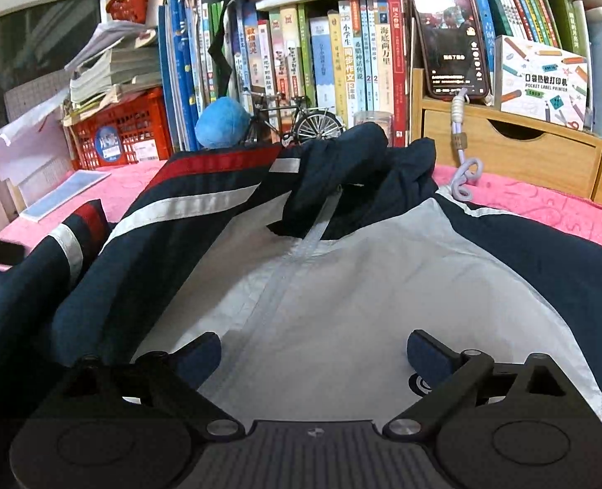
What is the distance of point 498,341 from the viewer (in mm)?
131

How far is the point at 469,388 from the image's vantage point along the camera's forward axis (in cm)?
6.5

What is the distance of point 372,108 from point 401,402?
0.35m

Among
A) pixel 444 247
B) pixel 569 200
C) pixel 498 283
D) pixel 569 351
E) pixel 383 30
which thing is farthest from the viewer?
pixel 383 30

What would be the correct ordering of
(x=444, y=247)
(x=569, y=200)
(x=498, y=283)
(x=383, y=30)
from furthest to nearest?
(x=383, y=30) → (x=569, y=200) → (x=444, y=247) → (x=498, y=283)

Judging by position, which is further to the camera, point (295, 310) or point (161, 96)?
point (161, 96)

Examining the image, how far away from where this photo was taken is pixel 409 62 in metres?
0.30

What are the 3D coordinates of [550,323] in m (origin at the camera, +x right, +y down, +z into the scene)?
(0.139, 0.042, 0.131)

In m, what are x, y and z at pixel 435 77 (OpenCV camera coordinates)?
(0.153, -0.198, 0.305)

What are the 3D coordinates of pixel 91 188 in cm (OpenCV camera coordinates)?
(-37.1, -10.5, 46.2)

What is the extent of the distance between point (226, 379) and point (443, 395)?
0.350ft

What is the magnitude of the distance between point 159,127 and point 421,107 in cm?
37.7

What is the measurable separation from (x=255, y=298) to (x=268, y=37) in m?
0.36

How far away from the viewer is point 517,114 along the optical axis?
0.871 feet

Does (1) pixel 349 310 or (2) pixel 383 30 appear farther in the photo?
(2) pixel 383 30

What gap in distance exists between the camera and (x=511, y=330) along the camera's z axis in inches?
5.29

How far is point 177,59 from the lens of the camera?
38.0cm

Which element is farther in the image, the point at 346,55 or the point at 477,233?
the point at 346,55

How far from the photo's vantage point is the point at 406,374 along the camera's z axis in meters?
0.13

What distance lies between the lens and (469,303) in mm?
156

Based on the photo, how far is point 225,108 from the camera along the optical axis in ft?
1.26

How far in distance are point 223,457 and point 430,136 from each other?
1.178 feet

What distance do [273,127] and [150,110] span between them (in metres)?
0.20
